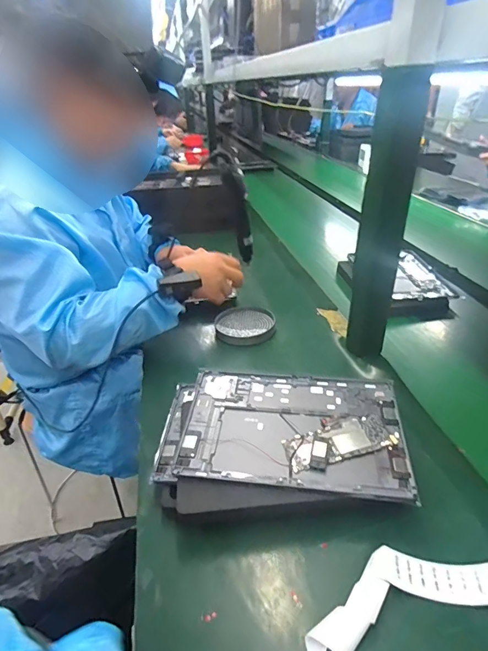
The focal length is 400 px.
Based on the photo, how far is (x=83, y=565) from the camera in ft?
1.690

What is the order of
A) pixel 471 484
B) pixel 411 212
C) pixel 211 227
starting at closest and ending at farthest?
pixel 471 484
pixel 211 227
pixel 411 212

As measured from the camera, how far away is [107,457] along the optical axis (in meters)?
0.886

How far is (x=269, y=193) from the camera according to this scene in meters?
2.160

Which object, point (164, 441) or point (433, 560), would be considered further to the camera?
point (164, 441)

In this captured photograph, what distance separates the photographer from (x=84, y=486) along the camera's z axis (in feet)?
4.333

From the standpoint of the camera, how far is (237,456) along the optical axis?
0.446m

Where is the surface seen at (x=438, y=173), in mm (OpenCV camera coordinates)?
(1220, -951, 2490)

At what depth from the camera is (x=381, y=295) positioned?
0.599 meters

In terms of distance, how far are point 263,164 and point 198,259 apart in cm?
149.4

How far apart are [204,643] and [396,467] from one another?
247 mm

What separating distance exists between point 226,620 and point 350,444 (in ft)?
0.692

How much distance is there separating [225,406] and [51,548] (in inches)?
11.75

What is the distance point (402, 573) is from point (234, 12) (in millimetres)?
2485

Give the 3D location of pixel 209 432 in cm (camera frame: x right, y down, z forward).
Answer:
(-4.1, 12.8, 47.5)

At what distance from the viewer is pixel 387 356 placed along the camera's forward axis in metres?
0.731

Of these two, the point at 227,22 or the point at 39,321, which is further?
the point at 227,22

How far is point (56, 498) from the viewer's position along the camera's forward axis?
4.246 ft

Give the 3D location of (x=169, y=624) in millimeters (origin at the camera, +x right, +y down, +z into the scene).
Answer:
(-67, 267, 355)

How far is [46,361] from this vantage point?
644mm

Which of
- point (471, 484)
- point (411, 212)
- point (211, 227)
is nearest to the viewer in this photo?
point (471, 484)

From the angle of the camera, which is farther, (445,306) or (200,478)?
(445,306)

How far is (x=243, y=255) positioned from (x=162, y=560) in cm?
56.7
